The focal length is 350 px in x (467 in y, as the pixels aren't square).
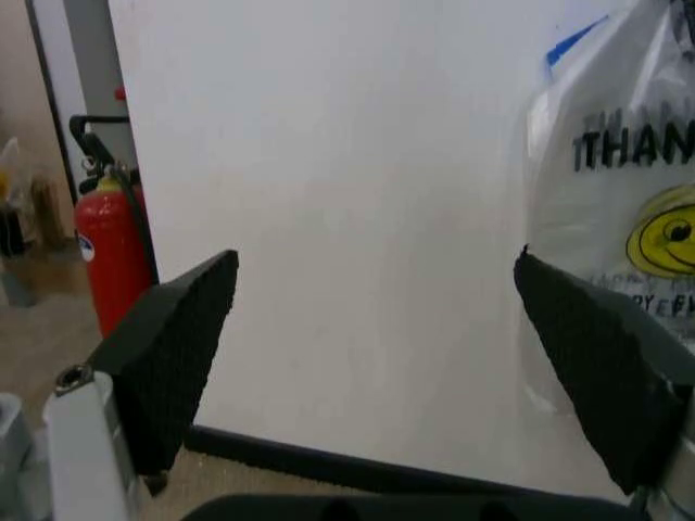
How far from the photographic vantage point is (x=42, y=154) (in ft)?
5.816

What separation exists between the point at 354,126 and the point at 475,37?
17.4 centimetres

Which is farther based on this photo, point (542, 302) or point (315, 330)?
point (315, 330)

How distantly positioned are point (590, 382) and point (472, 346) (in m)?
0.455

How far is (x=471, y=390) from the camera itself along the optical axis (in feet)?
1.769

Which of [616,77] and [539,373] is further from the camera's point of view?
[539,373]

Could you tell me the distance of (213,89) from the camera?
1.804 feet

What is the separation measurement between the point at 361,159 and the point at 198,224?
0.307 meters

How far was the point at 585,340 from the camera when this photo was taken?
0.307 feet

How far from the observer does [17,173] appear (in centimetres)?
182.4

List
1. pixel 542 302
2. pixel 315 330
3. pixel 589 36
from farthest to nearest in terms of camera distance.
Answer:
pixel 315 330, pixel 589 36, pixel 542 302

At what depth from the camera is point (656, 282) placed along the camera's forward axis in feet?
1.314

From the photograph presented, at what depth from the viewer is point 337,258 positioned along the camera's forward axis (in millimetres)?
556

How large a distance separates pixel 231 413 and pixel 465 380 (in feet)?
1.462

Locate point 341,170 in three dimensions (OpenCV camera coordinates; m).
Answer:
(-0.005, -0.101, 0.521)

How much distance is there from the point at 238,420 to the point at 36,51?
1867mm

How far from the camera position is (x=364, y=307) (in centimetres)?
56.0

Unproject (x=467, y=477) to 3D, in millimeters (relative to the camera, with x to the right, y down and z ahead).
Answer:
(200, 264, 575)

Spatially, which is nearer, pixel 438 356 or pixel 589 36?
pixel 589 36

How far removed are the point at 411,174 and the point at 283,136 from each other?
0.643 ft

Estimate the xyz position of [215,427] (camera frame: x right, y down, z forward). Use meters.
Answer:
(-0.265, 0.253, 0.719)

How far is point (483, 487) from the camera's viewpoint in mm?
563

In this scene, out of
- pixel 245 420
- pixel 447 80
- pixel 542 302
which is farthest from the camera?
pixel 245 420
